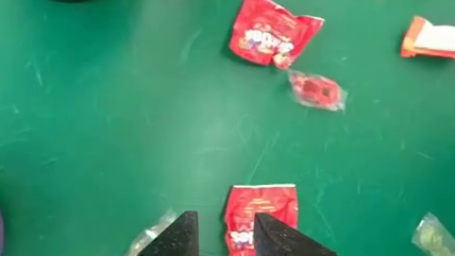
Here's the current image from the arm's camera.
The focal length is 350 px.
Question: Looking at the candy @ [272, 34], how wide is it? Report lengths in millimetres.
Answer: Around 72 mm across.

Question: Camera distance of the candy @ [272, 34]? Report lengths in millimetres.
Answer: Somewhere near 331 mm.

